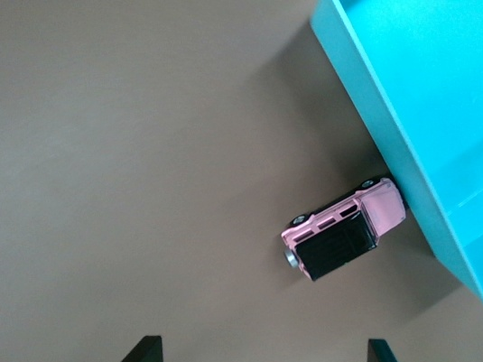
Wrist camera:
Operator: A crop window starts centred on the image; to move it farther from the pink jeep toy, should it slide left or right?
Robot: left
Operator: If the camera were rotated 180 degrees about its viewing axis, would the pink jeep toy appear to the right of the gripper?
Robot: no
